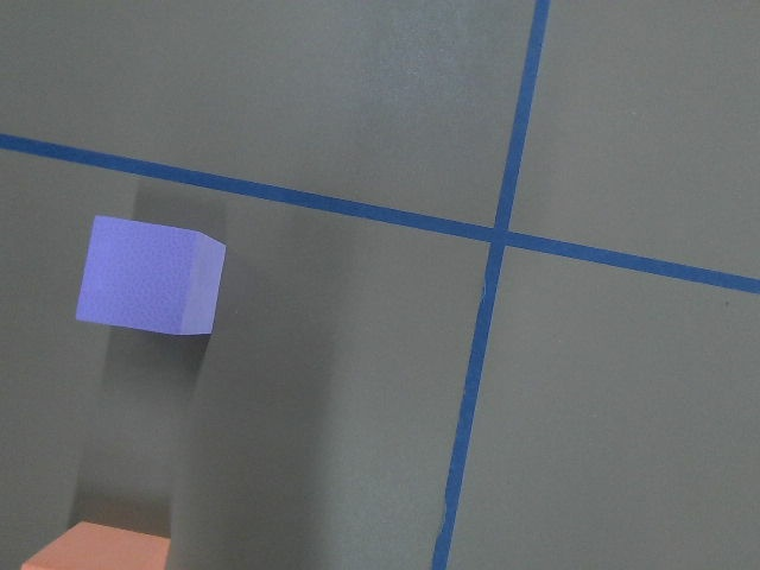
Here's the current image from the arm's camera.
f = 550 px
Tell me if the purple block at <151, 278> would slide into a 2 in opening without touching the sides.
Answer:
nope
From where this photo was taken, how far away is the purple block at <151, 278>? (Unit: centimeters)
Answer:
31.4 cm
